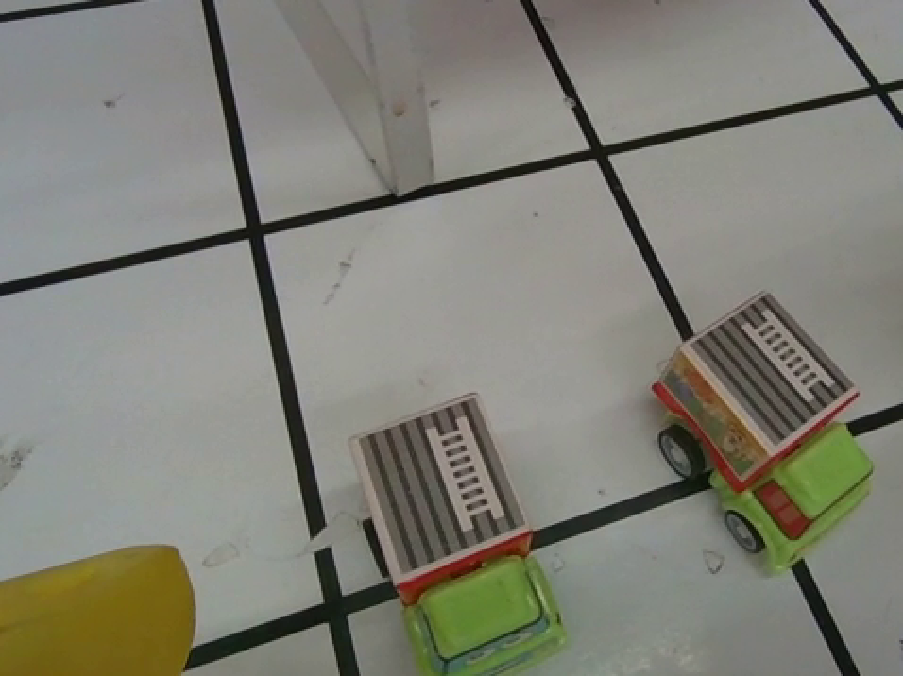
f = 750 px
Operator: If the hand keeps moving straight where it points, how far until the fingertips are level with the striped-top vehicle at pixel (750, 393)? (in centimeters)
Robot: 5.8 centimeters
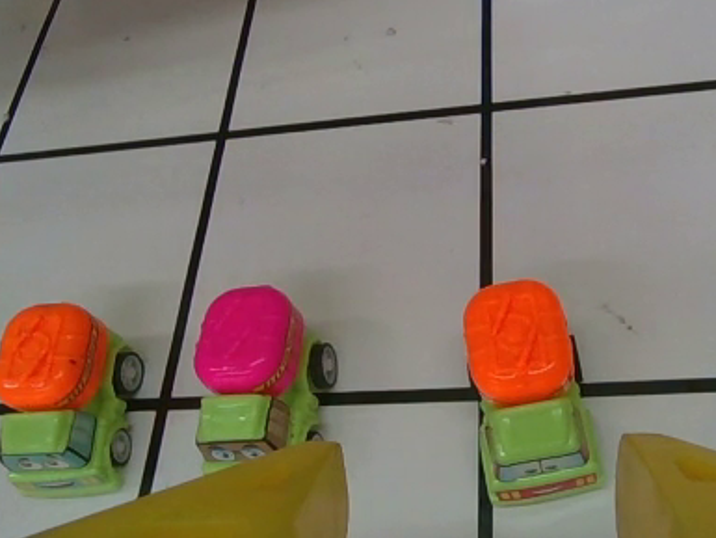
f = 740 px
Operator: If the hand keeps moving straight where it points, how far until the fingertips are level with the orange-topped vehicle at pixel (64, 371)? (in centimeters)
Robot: 8.9 centimeters
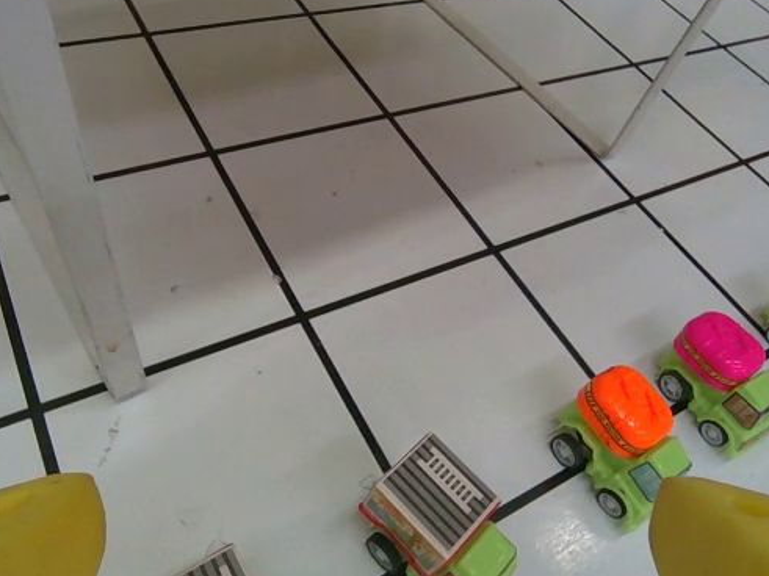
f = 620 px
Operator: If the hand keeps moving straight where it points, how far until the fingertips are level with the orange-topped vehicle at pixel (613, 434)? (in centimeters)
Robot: 9.7 centimeters
